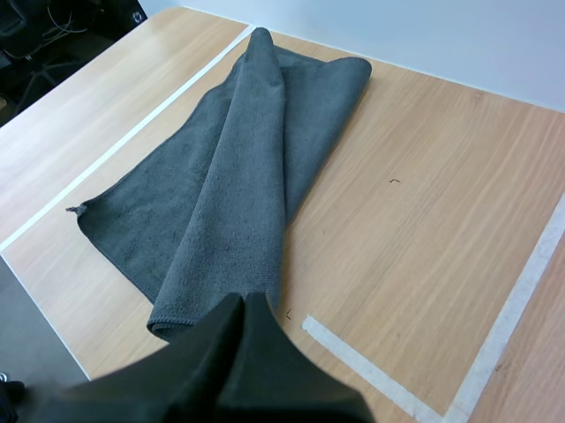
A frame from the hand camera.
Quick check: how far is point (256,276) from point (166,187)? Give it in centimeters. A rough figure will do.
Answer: 16
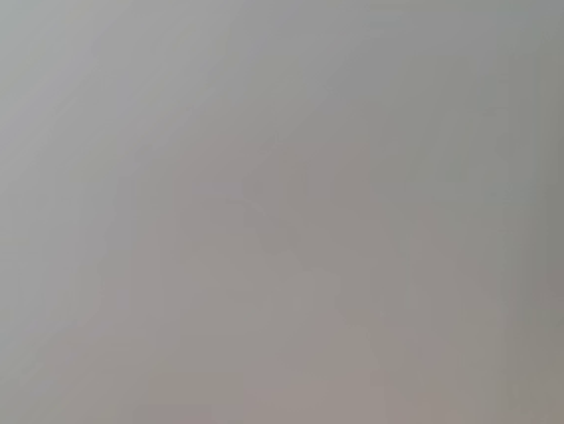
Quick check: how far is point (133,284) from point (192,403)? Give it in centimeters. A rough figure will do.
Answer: 8
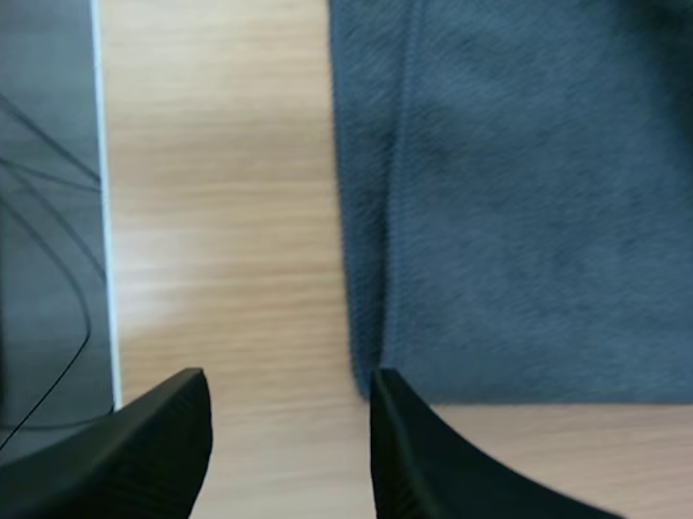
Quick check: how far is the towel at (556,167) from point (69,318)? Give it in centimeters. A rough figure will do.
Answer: 79
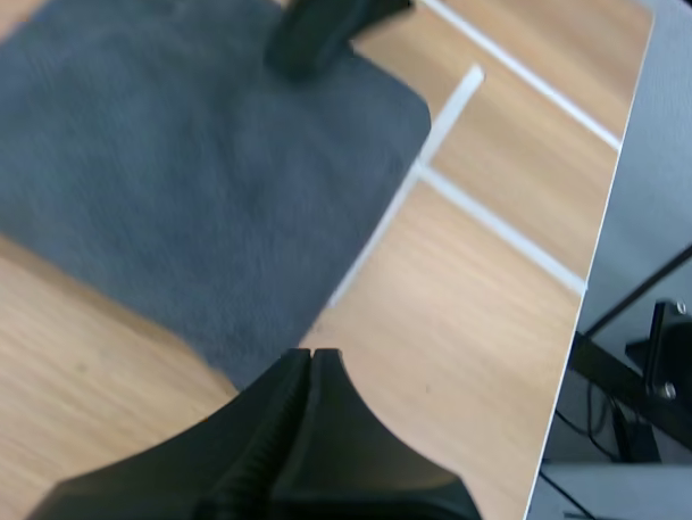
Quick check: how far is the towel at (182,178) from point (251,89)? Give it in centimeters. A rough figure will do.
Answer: 7
